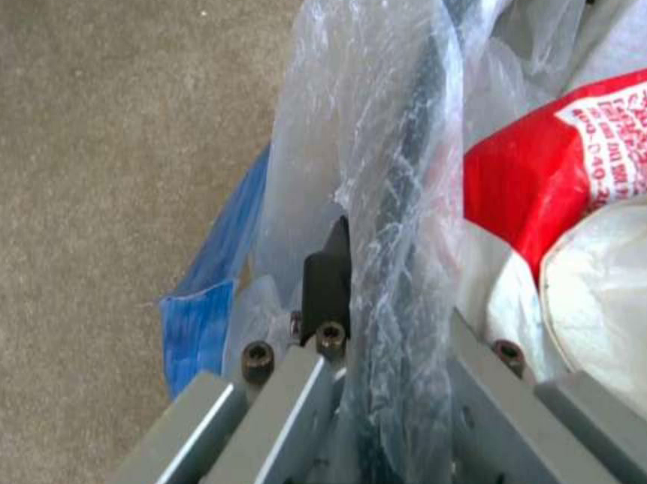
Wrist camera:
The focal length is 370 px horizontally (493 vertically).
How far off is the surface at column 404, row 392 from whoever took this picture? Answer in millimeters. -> Approx. 91 mm
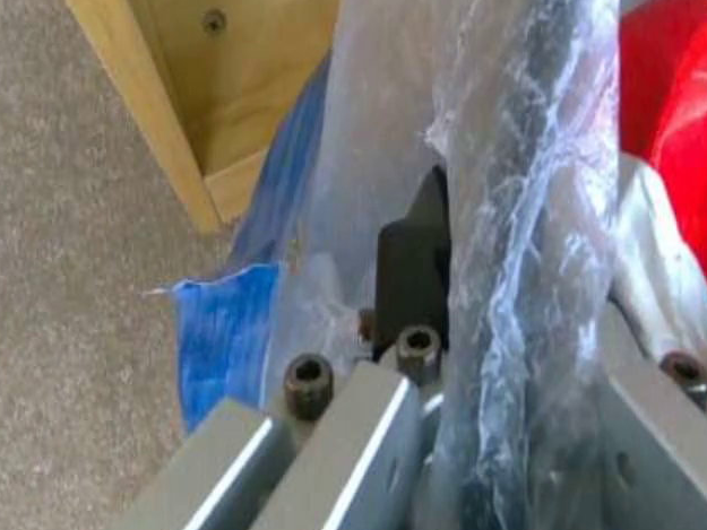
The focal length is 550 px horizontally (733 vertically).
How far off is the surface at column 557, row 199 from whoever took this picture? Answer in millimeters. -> Approx. 94 mm
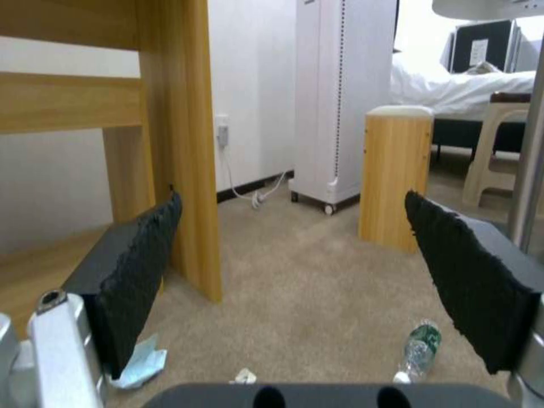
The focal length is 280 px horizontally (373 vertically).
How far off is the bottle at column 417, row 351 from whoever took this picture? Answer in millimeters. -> Approx. 600 mm
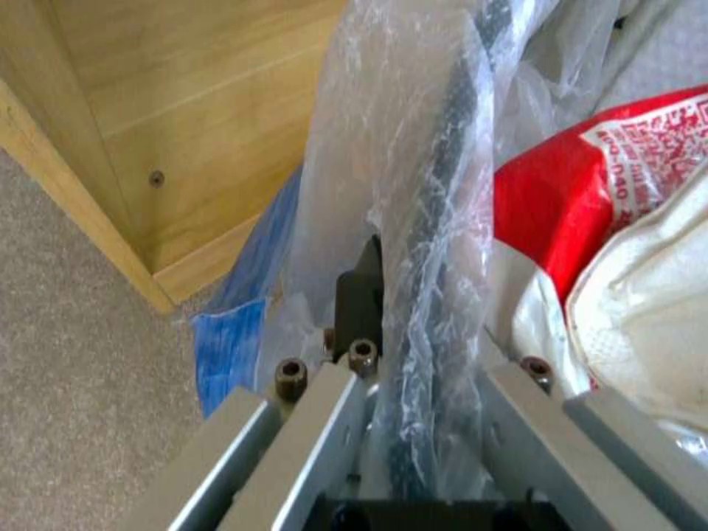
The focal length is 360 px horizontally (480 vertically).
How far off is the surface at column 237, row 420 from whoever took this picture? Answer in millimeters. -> Approx. 80 mm
